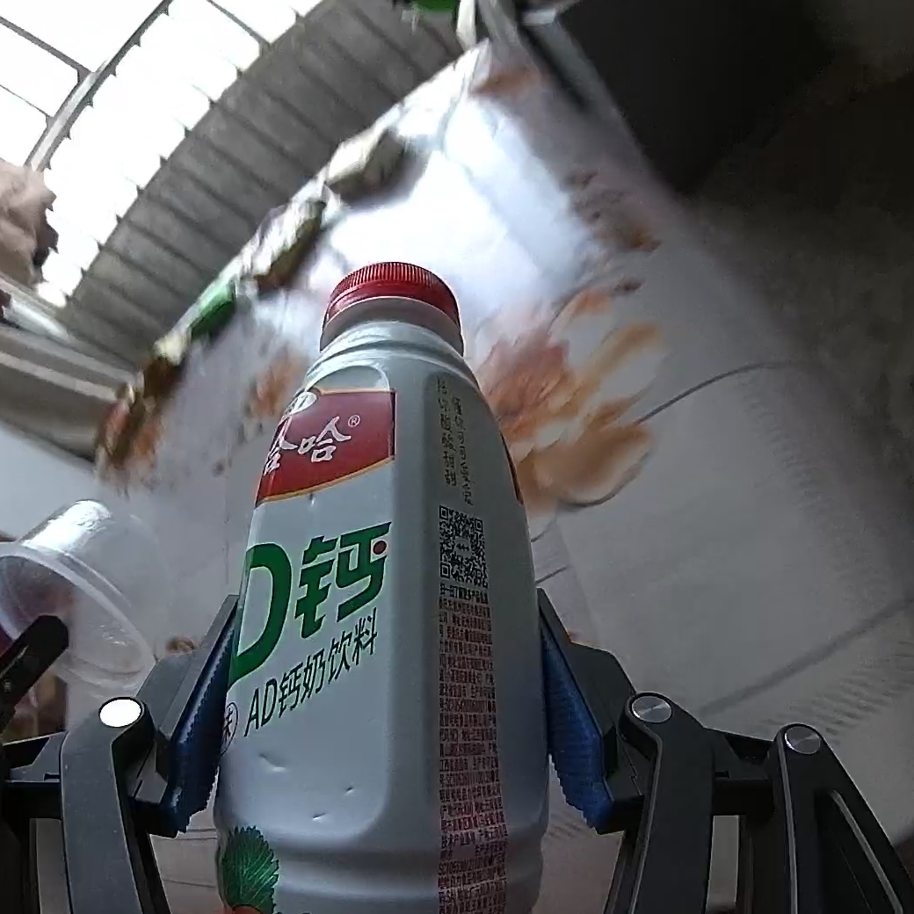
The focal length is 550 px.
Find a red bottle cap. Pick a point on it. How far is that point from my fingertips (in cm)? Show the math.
Where the fingertips would meet: at (395, 626), depth ≈ 12.9 cm
Red bottle cap: at (388, 278), depth ≈ 14.7 cm
Ahead = object depth - fingertip depth = 14.7 - 12.9 = 1.8 cm
Right of the fingertips ≈ -0.2 cm
Down from the fingertips ≈ -9.3 cm
Straight-line distance = √(ahead² + right² + down²) = √(1.8² + (-0.2)² + (-9.3)²) = 9.5 cm
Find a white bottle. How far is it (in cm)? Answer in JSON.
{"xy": [383, 765], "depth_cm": 6.9}
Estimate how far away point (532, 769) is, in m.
0.08
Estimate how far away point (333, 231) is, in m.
0.42
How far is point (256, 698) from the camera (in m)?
0.08
